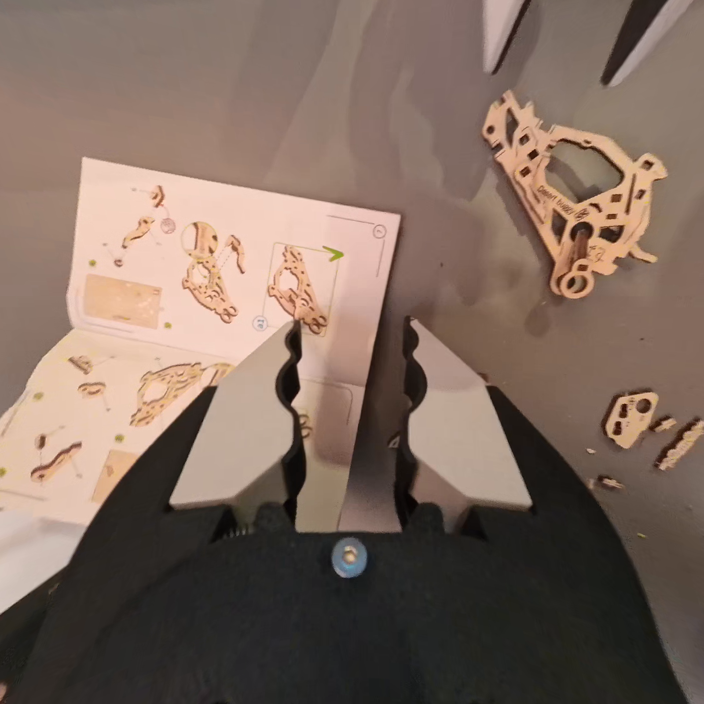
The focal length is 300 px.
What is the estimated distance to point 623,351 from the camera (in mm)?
155

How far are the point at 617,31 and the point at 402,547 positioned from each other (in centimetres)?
22.9

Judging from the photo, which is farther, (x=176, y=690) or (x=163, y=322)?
(x=163, y=322)

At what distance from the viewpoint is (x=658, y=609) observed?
174 mm

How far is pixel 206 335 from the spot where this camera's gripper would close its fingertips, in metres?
0.078

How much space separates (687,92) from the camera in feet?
0.451

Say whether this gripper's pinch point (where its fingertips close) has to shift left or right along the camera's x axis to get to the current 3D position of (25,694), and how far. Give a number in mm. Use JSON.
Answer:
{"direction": "left", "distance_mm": 44}

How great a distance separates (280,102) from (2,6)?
0.141 metres

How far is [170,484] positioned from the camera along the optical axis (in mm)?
64

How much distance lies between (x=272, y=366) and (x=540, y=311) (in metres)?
0.139

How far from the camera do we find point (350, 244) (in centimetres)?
14.8

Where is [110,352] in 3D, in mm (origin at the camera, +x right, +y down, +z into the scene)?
(-128, 0, 157)

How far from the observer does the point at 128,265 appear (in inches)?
6.09

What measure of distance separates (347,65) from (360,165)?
45 mm

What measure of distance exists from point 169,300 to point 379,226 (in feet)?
0.380

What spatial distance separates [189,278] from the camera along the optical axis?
0.154 metres

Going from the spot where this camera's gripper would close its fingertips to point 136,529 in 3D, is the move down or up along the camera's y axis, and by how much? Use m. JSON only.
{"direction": "down", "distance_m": 0.049}

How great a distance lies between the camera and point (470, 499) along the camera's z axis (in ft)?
0.201

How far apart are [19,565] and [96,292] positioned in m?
0.177

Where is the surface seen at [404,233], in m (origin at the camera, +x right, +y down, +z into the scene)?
(0.027, -0.061, 0.151)

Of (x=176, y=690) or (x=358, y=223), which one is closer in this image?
(x=176, y=690)

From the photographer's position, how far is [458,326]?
157 mm

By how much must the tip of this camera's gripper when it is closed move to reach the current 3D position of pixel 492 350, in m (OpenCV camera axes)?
(0.075, 0.015, 0.006)

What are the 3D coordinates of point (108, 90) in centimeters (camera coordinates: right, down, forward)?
(-12.1, -13.0, 14.7)

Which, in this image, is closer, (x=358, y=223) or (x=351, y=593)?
(x=351, y=593)
